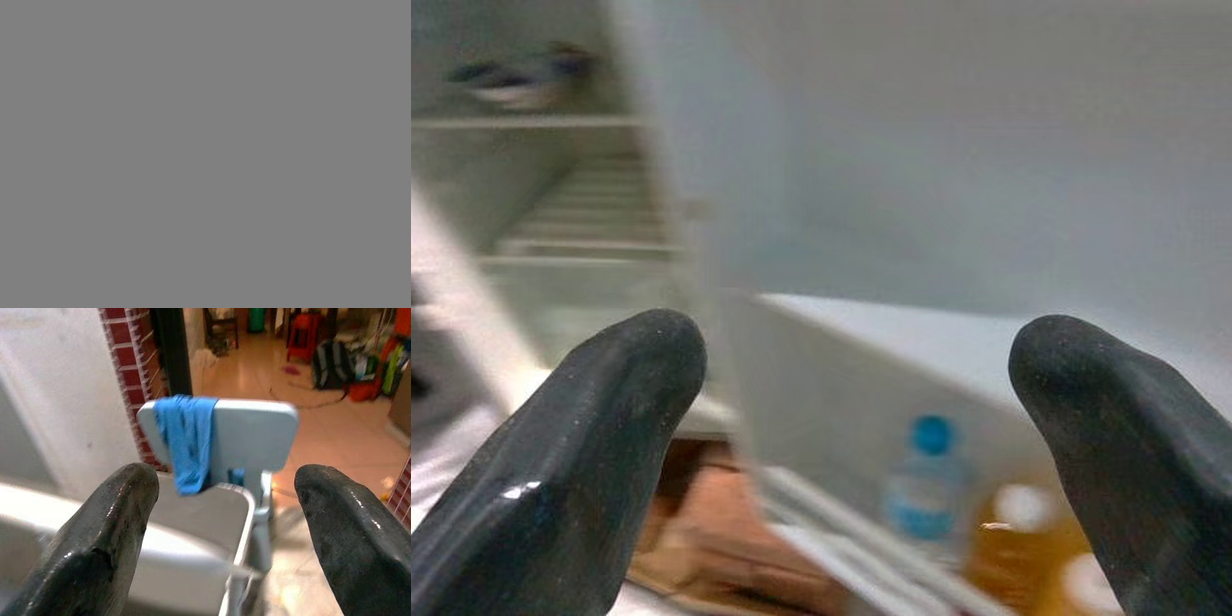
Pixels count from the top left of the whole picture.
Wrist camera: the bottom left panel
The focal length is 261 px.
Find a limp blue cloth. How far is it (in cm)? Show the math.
Position in the image: (187, 439)
Edges: (180, 494), (186, 396)
Size in pixels = √((186 − 180)² + (494 − 396)²) = 98 px
Real size ≈ 24.8 cm
Depth = focal length × real size ÷ size in pixels = 261 × 24.8 ÷ 98 = 66.0 cm
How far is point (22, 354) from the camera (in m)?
0.662
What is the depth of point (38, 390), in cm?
71.6
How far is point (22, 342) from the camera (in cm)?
64.6
